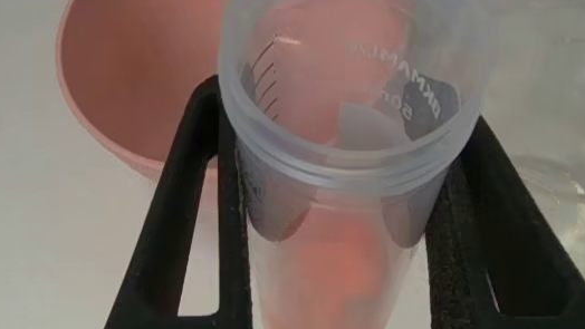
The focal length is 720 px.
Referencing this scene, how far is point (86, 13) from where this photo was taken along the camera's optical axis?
12.53 inches

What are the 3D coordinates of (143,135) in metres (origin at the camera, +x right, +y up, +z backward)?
(-0.070, 0.014, -0.334)

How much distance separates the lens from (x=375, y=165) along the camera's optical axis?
9.0cm

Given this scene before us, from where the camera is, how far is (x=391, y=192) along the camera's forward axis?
0.095 m

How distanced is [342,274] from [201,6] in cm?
27.1

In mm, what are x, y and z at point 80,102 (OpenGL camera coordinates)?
(-87, 26, -290)

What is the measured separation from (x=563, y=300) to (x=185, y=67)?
30.3cm

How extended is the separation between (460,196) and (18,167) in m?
0.312

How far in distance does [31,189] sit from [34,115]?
0.045 m

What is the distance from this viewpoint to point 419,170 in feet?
0.302

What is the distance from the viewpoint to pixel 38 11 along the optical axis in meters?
0.415

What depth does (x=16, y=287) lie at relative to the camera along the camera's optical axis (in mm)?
335

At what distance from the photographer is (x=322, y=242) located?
10.8cm

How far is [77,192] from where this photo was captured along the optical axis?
14.01 inches

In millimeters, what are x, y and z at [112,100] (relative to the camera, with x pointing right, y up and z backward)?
(-83, 29, -326)

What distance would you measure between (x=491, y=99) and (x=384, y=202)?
27.5cm

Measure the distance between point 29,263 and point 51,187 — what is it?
40mm

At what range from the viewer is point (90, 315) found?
0.325 m
